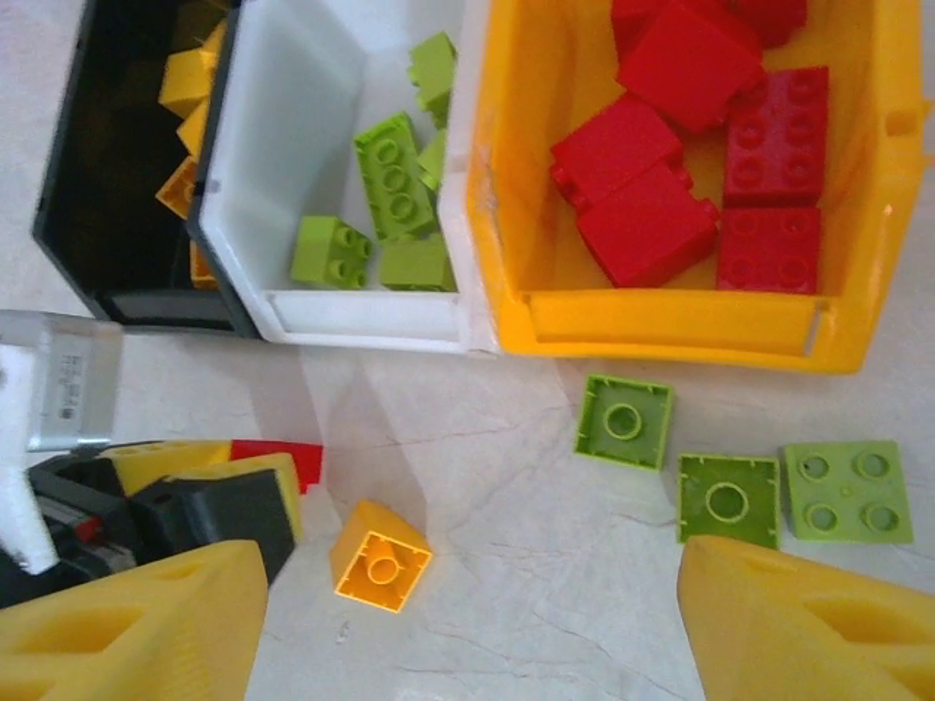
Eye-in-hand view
The straight-line distance between the orange-yellow container at pixel [550, 62] and the white container at pixel [316, 72] is 12.2cm.
A grasp on the yellow lego at pixel [382, 555] requires a jaw opening of about 3.9cm.
The range from the camera to the lime green lego at pixel [845, 485] is 18.2cm.
In camera coordinates, the white container at pixel [316, 72] has a depth of 28.2cm.
The yellow lego at pixel [382, 555] has a depth from the camera of 24.1cm.
